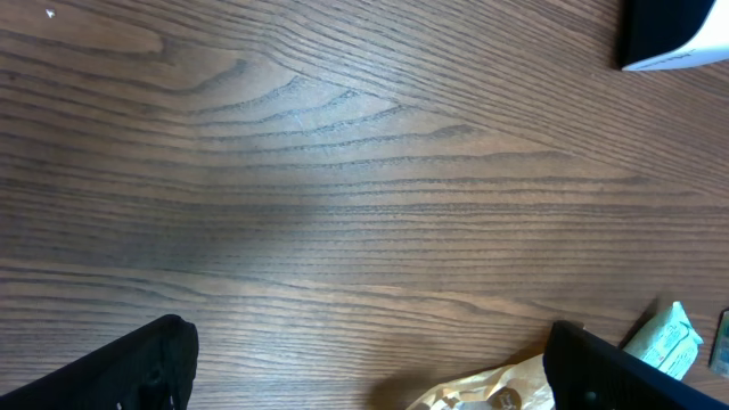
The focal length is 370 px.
Query: If I wanted my jaws lined up with the green-and-white packet, how far would I slide sideways? Use centimeters. Leave out the unit. Count left as positive.
Result: -28.2
Query: Compute the up-down displacement of the green-and-white packet from the gripper's pointing axis in the tool frame. Use centimeters. Leave out the unit. Positive means down.
Result: 19.5
Query: What is the depth gap between the gripper fingertips and the green-and-white packet, along the approach direction only? Use centimeters. Leave out the unit.
Result: 18.2
